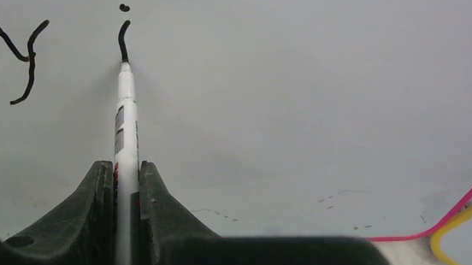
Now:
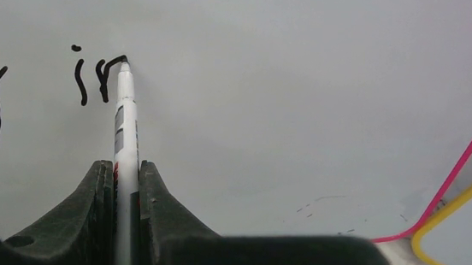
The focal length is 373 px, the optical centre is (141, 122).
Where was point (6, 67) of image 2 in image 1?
[47, 22]
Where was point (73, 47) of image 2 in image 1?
[121, 6]
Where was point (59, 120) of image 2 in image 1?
[94, 83]
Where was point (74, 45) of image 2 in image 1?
[123, 5]
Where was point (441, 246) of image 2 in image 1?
[459, 250]
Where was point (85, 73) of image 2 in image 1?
[128, 36]
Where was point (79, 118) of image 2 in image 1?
[115, 82]
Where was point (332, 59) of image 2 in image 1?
[385, 43]
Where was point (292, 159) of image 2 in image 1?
[324, 146]
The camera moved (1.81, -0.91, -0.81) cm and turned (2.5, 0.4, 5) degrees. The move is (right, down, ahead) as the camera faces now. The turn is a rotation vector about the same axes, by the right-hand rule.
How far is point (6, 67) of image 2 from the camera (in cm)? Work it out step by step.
In image 1: (47, 22)
Lens distortion: small
With the camera's turn undone = (47, 22) rotated by (-2.5, -0.4, -5) degrees = (38, 48)
Parallax in x = 38 - 6 = 32 px
Pixels from centre = 38 - 141 = -103 px
Depth = (focal length × move right - pixels from centre × move ahead) / parallax = (373 × 1.81 - (-103) × (-0.81)) / 32 = (675.13 - 83.43) / 32 = 591.7 / 32 = 18.5 cm
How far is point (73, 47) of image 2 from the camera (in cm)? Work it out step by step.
In image 1: (121, 6)
Lens distortion: small
With the camera's turn undone = (121, 6) rotated by (-2.5, -0.4, -5) degrees = (109, 26)
Parallax in x = 109 - 73 = 36 px
Pixels from centre = 109 - 141 = -32 px
Depth = (focal length × move right - pixels from centre × move ahead) / parallax = (373 × 1.81 - (-32) × (-0.81)) / 36 = (675.13 - 25.92) / 36 = 649.21 / 36 = 18.0 cm
